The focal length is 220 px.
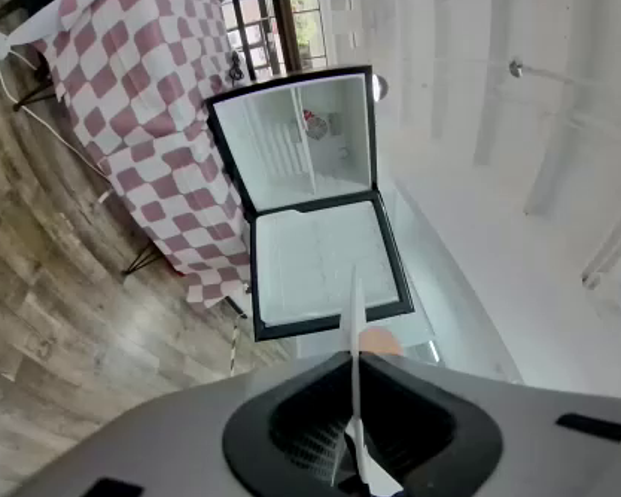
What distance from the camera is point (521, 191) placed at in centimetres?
207.2

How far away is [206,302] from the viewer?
89.7 cm

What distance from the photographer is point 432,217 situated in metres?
2.584

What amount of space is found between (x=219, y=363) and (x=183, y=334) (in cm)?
44.1

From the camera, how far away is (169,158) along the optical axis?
0.547 m

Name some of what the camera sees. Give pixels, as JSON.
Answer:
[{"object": "plate", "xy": [358, 313]}]

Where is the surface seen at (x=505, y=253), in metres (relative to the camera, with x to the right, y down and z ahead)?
(2.110, 0.063, 1.889)

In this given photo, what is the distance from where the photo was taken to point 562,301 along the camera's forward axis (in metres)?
1.287

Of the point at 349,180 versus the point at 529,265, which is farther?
the point at 529,265

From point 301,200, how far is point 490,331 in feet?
6.757

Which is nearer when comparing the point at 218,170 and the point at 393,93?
the point at 218,170

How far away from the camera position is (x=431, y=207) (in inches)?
106.31

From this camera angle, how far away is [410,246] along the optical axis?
302.0 cm

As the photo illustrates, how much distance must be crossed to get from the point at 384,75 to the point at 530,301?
405.8 centimetres

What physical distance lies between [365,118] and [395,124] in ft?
12.456

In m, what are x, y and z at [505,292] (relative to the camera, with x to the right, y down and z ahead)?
(1.861, 0.443, 1.651)

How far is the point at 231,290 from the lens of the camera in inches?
35.08

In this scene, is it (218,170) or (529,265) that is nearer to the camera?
(218,170)
